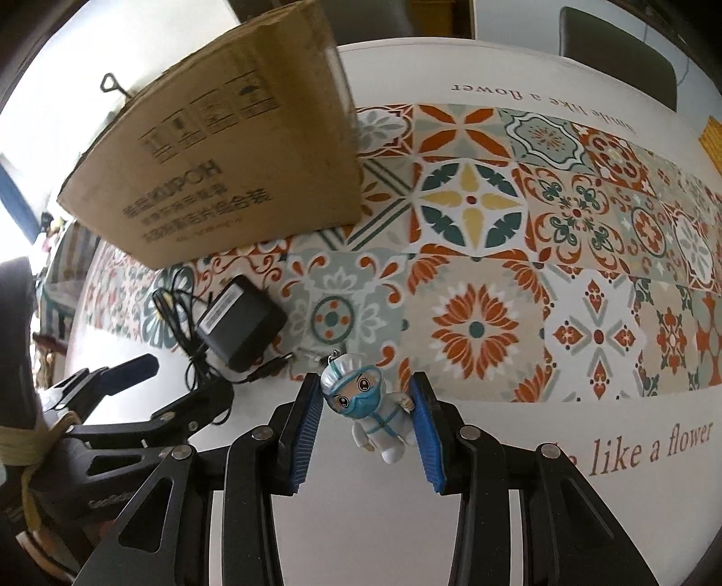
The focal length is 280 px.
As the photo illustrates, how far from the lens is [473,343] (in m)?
0.157

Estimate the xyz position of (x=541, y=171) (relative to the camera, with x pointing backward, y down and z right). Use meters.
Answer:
(-0.183, -0.120, 0.152)

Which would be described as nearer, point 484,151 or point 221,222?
point 221,222

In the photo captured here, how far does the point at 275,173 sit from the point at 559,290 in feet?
0.633

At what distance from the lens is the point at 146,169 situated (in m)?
0.115

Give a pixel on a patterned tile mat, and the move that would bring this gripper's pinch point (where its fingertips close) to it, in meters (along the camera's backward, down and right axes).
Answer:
(519, 271), offset (-0.034, -0.062, 0.101)

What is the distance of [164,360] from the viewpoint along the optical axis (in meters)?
0.205

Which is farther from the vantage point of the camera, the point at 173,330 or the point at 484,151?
the point at 484,151

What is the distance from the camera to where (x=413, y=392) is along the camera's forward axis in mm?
107

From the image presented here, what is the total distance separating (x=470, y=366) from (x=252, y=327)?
133mm

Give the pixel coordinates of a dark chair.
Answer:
(618, 50)

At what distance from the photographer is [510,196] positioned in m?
0.181

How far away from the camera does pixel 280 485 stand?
0.202 ft

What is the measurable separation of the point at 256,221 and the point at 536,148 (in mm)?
254

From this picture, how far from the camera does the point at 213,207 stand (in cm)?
16.2

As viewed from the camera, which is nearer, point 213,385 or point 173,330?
point 213,385

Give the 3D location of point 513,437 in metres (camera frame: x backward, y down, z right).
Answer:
(-0.134, 0.074, 0.087)

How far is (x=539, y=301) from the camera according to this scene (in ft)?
0.505

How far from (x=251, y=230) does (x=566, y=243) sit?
0.776 feet
